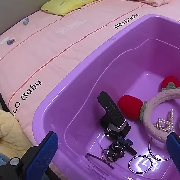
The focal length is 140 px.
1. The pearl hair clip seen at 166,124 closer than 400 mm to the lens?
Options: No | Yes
Yes
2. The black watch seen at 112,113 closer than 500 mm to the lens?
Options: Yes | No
Yes
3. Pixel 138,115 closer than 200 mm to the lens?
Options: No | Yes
No
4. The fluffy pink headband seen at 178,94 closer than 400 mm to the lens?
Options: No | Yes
Yes
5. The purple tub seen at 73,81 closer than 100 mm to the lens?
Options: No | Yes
No
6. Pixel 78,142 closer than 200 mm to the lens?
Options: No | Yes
No
